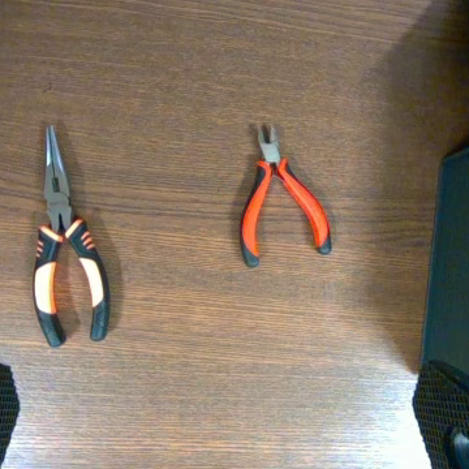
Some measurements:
**Turn this picture upside down. Is the long-nose pliers @ x=57, y=209 then on the left or right of the red cutters @ x=302, y=198?**
Right.

**For an observer opposite the camera and looking at it, does the long-nose pliers @ x=57, y=209 appear to the right of the red cutters @ x=302, y=198?**
Yes.

